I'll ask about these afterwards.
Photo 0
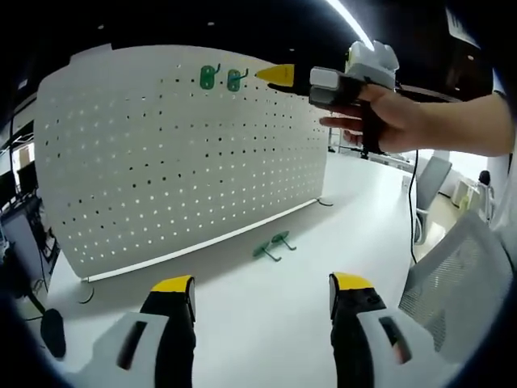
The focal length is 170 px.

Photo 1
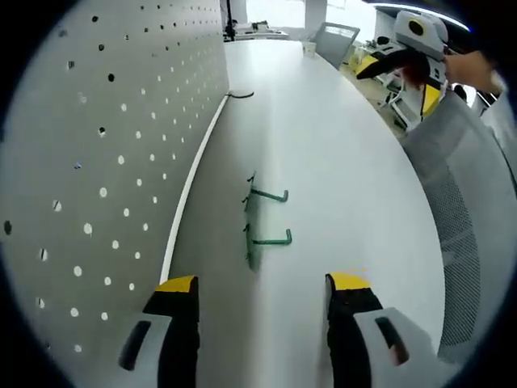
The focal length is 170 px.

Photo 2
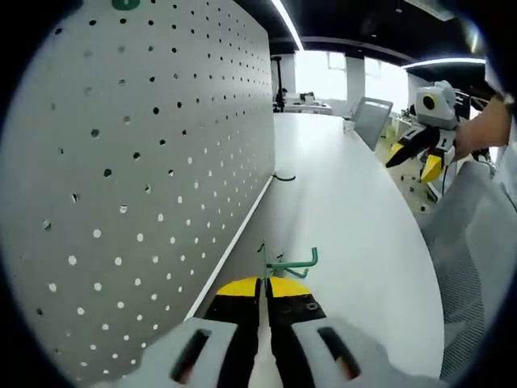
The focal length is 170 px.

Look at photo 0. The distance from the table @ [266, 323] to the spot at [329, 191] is 57.3 cm.
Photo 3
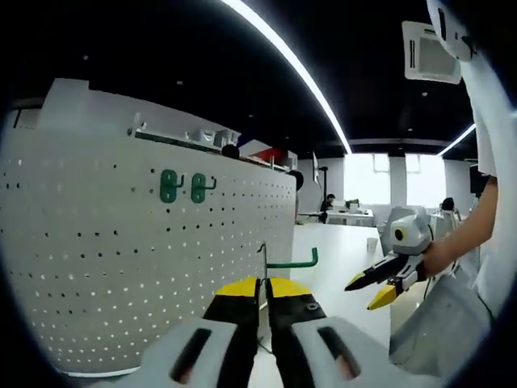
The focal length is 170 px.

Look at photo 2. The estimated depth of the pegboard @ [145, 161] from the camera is 9.8 cm.
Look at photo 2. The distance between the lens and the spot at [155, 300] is 11.0 cm.
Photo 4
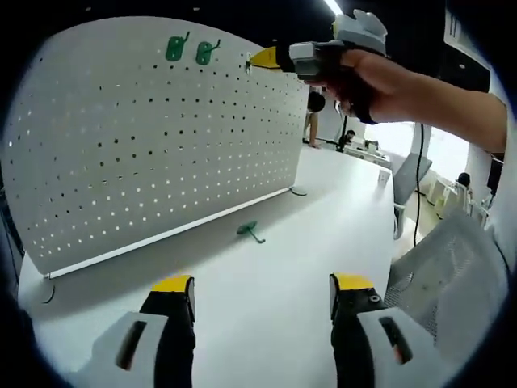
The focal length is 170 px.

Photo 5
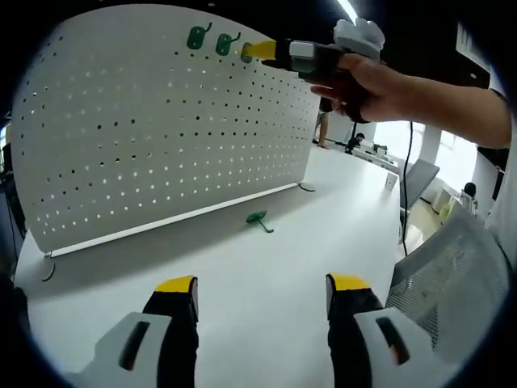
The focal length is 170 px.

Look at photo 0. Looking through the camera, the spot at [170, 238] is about 27.4 cm away.
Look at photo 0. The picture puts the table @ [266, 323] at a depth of 18.2 cm.
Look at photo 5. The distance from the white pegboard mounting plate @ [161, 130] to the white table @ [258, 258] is 23.9 cm.
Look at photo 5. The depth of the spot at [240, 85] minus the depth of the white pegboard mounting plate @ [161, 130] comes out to 5.2 cm.
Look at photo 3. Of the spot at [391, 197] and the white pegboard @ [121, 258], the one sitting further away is the spot at [391, 197].
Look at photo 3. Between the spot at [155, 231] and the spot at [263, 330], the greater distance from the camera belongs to the spot at [263, 330].
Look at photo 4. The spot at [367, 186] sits 71.2 cm from the camera.
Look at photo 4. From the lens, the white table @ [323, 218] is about 40.3 cm away.
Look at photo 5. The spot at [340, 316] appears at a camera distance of 6.2 cm.
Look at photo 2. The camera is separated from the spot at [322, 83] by 414.7 cm.
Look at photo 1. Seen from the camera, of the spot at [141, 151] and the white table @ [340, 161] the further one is the white table @ [340, 161].
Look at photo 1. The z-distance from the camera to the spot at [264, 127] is 25.4 cm.
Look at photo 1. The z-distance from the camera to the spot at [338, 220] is 16.7 cm.
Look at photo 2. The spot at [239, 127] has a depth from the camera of 22.6 cm.
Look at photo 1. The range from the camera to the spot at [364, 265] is 14.0 cm.
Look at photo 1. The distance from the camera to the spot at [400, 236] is 15.1 cm.
